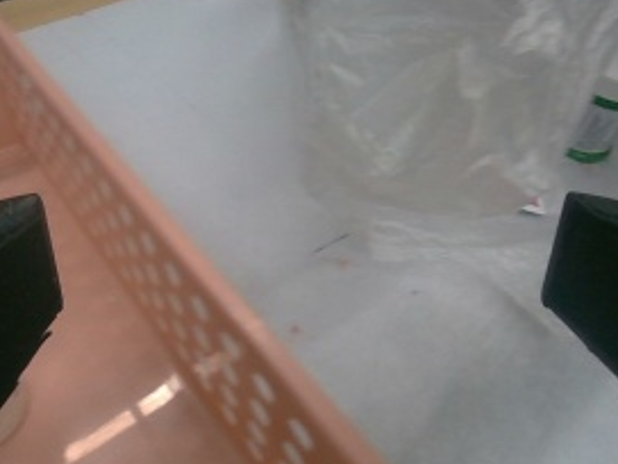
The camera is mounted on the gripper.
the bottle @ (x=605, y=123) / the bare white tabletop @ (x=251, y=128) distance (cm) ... 20.2
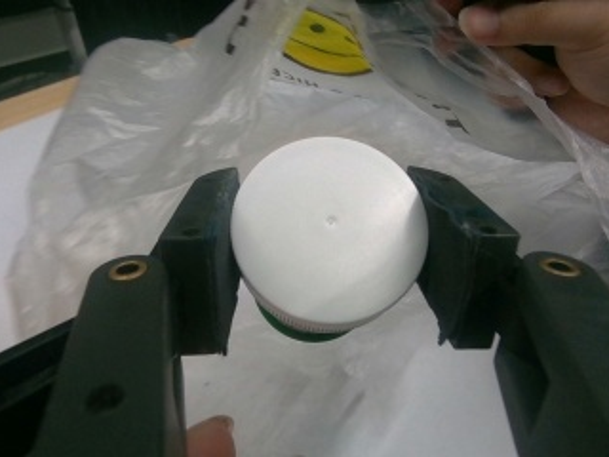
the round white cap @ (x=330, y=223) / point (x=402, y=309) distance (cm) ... 19.4
